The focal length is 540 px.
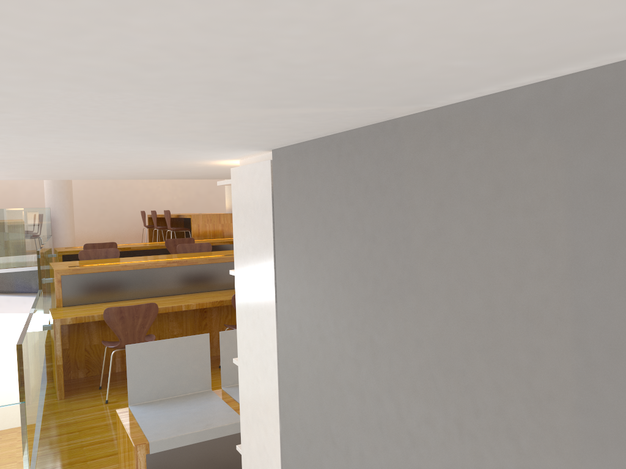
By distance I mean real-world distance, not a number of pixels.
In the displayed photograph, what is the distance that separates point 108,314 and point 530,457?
3.57 m

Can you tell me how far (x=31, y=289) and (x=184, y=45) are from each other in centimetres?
781

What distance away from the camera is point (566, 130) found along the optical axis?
29.3 inches

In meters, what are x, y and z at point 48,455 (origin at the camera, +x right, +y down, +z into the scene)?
(-1.51, 1.26, 3.10)

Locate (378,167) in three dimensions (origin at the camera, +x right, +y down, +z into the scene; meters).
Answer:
(0.14, -0.14, 1.13)

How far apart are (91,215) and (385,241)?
10.8m

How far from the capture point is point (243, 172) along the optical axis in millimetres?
1818

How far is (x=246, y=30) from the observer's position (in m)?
0.52

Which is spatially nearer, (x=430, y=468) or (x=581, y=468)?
(x=581, y=468)

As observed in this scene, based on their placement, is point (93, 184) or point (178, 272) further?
point (93, 184)

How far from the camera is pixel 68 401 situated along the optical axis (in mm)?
3970

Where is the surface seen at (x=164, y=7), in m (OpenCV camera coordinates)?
(-0.12, -0.19, 0.45)

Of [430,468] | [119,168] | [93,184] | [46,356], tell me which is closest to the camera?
[430,468]

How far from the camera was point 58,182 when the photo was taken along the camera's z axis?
349 inches

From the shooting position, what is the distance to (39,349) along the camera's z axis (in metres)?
3.71

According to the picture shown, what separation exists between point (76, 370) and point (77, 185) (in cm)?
713

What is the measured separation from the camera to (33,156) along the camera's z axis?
159cm

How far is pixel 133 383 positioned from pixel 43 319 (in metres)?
1.92

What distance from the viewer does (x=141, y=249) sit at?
7082mm

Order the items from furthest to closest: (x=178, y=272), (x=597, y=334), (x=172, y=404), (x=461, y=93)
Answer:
1. (x=178, y=272)
2. (x=172, y=404)
3. (x=461, y=93)
4. (x=597, y=334)

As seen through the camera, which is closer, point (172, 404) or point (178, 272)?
point (172, 404)

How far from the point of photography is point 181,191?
1175 cm

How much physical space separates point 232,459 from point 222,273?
2.23 metres
